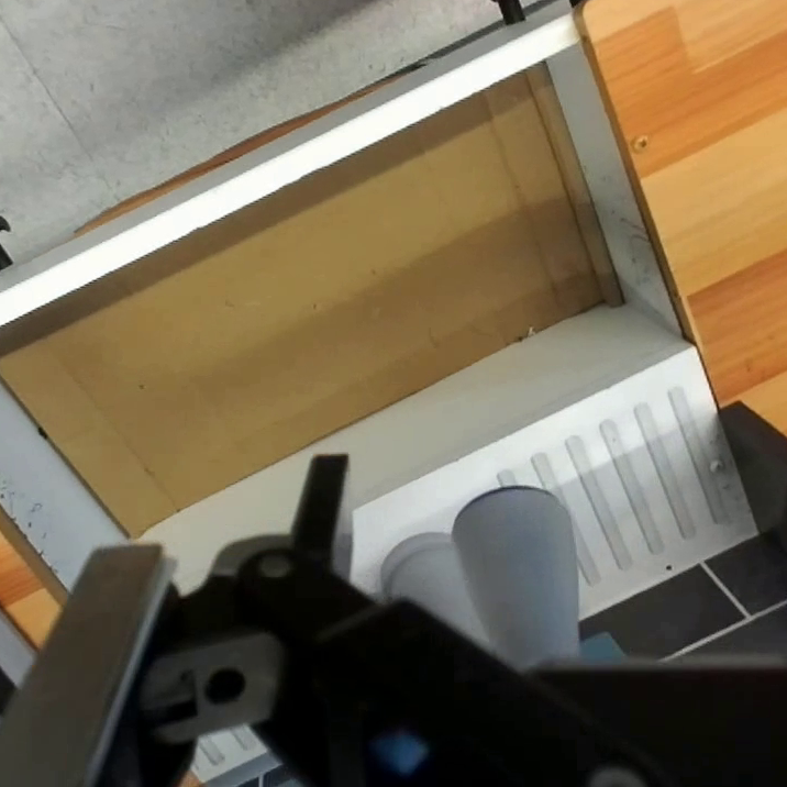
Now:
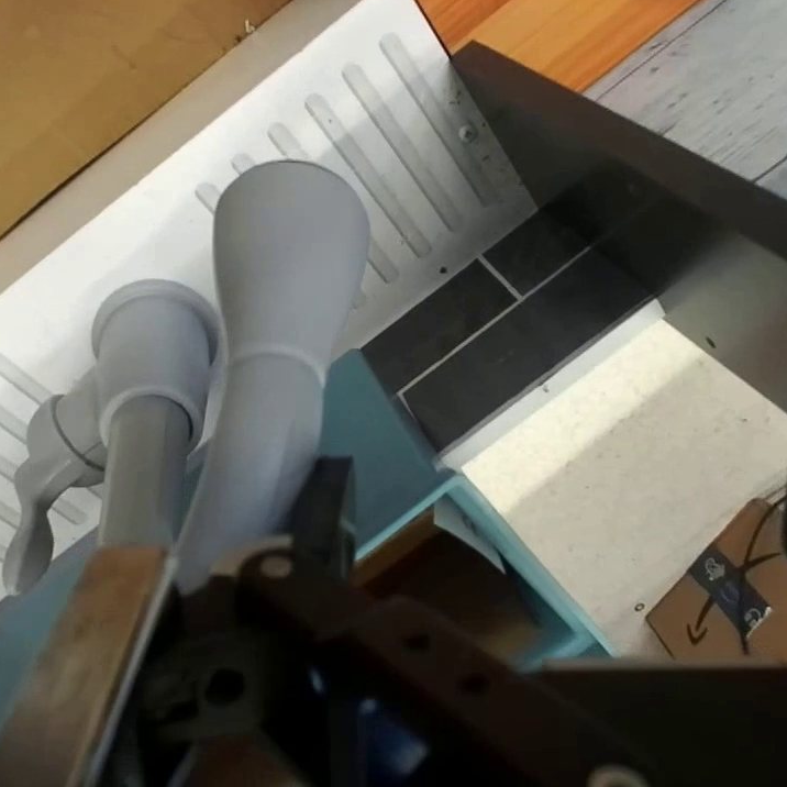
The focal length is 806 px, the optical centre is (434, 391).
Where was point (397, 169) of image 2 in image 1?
[655, 484]
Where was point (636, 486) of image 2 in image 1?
hidden
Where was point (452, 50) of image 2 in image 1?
[721, 405]
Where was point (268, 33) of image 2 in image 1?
[554, 345]
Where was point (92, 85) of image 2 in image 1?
[405, 355]
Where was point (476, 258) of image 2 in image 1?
[699, 563]
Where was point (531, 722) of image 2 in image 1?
on the gripper
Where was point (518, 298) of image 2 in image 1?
[745, 616]
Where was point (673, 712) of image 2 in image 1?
on the gripper
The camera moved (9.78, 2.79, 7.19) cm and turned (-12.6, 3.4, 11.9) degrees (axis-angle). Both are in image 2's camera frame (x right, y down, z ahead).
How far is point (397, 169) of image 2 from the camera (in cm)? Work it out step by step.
Match in image 1: (655, 484)
Lens distortion: small
With the camera's turn undone = (655, 484) rotated by (12.6, -3.4, -11.9) degrees = (601, 265)
Parallax in x = 601 - 397 = 204 px
Pixels from centre = 601 - 434 = 167 px
Depth = (focal length * move right - pixels from centre * move ahead) / parallax = (806 * 9.78 - 167 * 7.19) / 204 = (7882.68 - 1200.73) / 204 = 6681.95 / 204 = 32.8 cm
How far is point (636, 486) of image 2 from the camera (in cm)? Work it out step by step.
Match in image 1: hidden, so can't triangulate
Estimated depth ~ 130.6 cm
